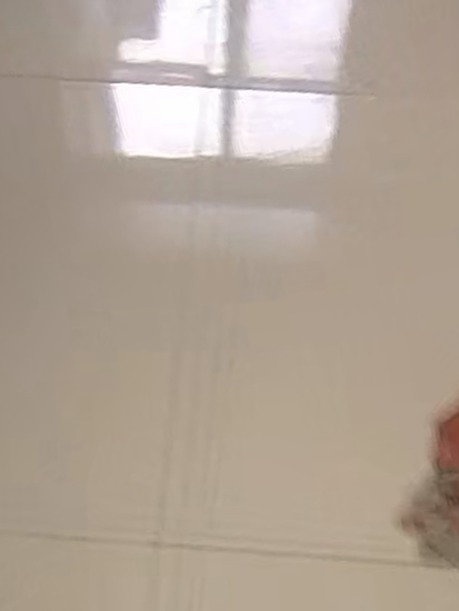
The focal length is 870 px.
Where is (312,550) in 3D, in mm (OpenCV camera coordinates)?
(98, 289, 1020)

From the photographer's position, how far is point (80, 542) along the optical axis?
3.266ft

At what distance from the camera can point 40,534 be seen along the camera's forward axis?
1004 mm

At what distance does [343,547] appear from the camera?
103.0 centimetres

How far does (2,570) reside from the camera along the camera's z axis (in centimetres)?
96.3

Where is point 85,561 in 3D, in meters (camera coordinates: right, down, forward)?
(-0.166, 0.294, 0.982)

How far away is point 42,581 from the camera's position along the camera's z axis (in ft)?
3.165

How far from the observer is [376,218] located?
6.618ft

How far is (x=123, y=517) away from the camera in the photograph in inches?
42.02

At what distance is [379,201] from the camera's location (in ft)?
6.532

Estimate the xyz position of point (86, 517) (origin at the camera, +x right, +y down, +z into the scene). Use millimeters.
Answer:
(-174, 258, 1043)

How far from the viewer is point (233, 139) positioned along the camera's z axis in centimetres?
230.4
